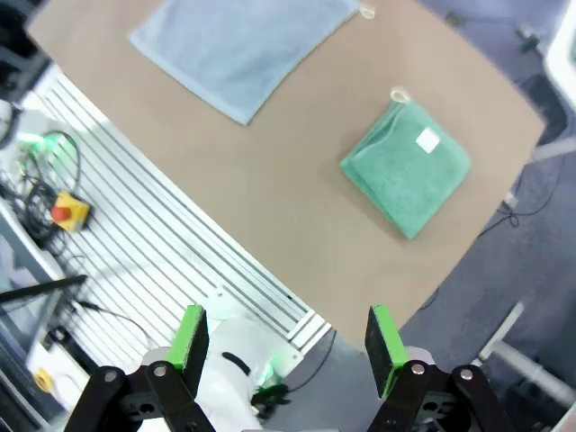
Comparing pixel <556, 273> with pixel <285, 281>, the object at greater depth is pixel <556, 273>.
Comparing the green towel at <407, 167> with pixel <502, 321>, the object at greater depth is pixel <502, 321>.
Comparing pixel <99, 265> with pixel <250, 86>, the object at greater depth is pixel <99, 265>.
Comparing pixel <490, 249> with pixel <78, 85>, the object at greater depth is pixel <490, 249>.
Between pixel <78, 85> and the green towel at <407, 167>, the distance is 0.686 m.
